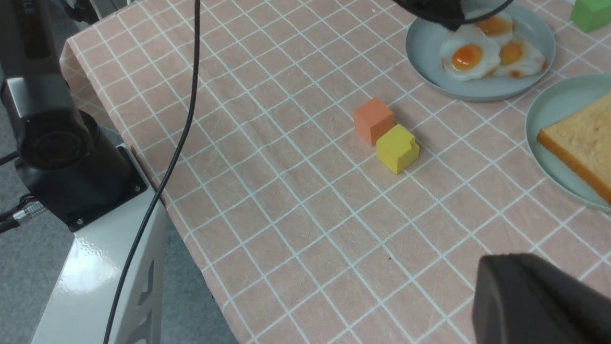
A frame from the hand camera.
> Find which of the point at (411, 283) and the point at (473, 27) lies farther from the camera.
The point at (473, 27).
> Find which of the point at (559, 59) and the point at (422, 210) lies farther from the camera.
The point at (559, 59).
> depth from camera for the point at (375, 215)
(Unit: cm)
Approximately 52.4 centimeters.
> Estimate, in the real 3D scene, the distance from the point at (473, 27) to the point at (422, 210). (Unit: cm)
Approximately 27.1 centimeters.
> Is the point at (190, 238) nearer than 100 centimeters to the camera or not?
Yes.
